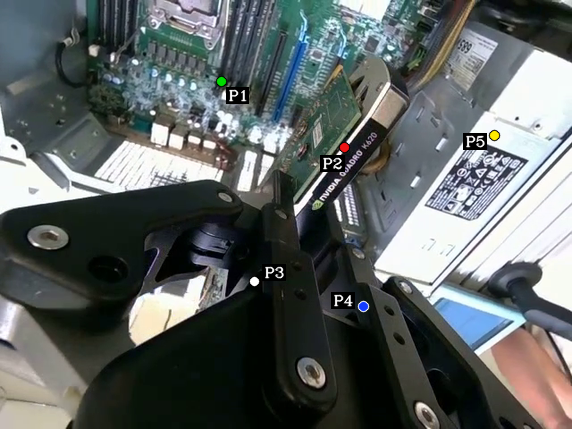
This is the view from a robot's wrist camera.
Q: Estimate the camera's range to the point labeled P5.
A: 25.4 cm.
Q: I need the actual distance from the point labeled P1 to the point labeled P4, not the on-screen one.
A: 33.7 cm.
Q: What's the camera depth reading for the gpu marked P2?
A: 12.6 cm.
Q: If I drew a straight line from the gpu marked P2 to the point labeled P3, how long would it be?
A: 5.9 cm.
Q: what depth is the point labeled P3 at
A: 9.6 cm.
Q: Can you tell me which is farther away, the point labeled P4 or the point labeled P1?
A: The point labeled P1.
